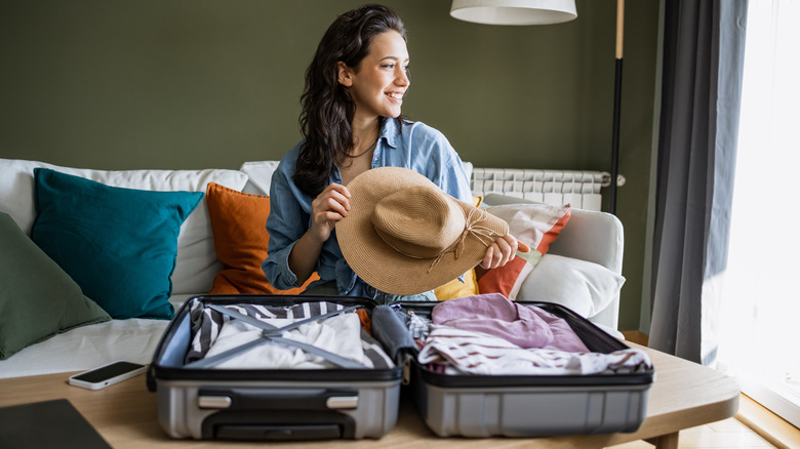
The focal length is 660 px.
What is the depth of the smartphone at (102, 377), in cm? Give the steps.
Opposite edges: (74, 386), (143, 364)
True size parallel to the image plane ~ 10.5 cm
Apparent size = sqrt((143 - 74)**2 + (386 - 364)**2) = 72 px
Distance = focal length * true size / apparent size = 660 * 10.5 / 72 = 96.2 cm
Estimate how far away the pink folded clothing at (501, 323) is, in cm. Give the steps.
Opposite edges: (432, 310), (589, 349)
True size parallel to the image plane ~ 22.7 cm
Apparent size = sqrt((589 - 432)**2 + (349 - 310)**2) = 162 px
Distance = focal length * true size / apparent size = 660 * 22.7 / 162 = 92.5 cm
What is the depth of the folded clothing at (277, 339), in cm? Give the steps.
Opposite edges: (188, 358), (390, 358)
True size parallel to the image plane ~ 26.0 cm
Apparent size = 390 - 188 = 202 px
Distance = focal length * true size / apparent size = 660 * 26.0 / 202 = 85.0 cm
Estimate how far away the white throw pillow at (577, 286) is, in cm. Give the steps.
Opposite edges: (528, 274), (617, 299)
True size parallel to the image plane ~ 27.9 cm
Apparent size = sqrt((617 - 528)**2 + (299 - 274)**2) = 92 px
Distance = focal length * true size / apparent size = 660 * 27.9 / 92 = 200.2 cm
